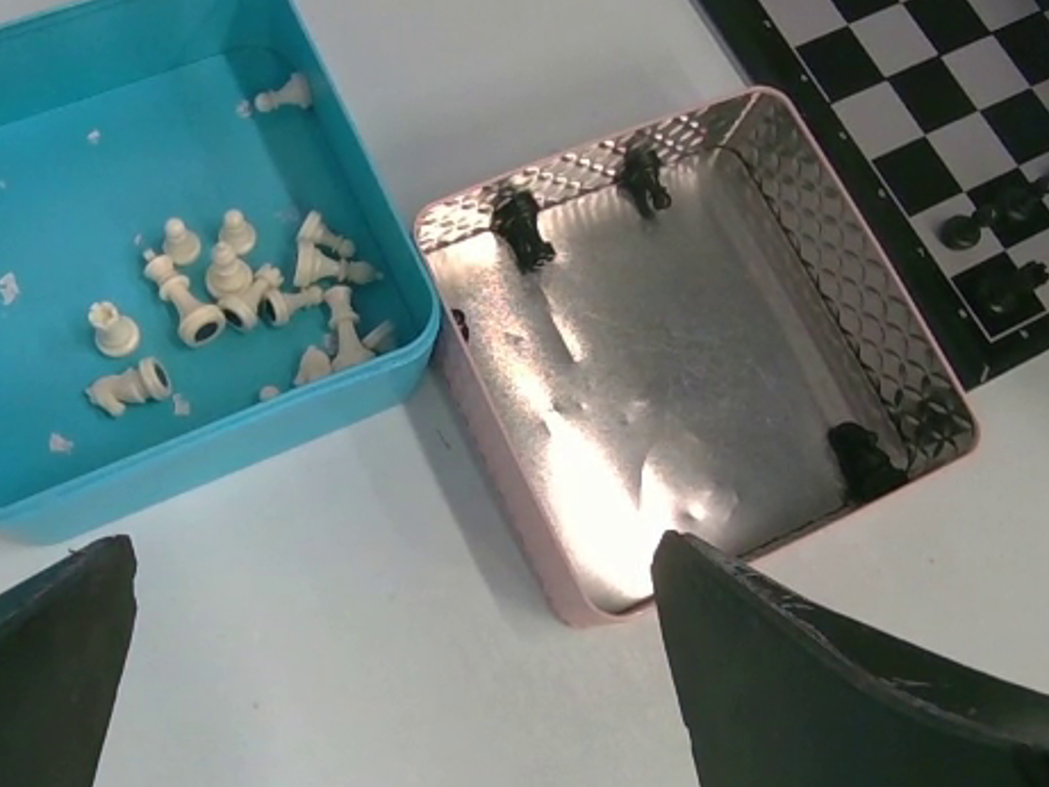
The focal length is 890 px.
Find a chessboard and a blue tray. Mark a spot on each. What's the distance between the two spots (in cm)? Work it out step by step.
Chessboard: pixel (936, 21), depth ≈ 41.7 cm
Blue tray: pixel (103, 123), depth ≈ 38.8 cm
Difference in the image plane ≈ 38.8 cm
Depth difference = 41.7 - 38.8 = 2.9 cm
Straight-line distance = sqrt(difference in the image plane^2 + depth difference^2) = sqrt(38.8^2 + 2.9^2) = 38.9 cm
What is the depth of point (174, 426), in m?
0.35
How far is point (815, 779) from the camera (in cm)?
9.1
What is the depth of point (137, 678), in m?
0.33
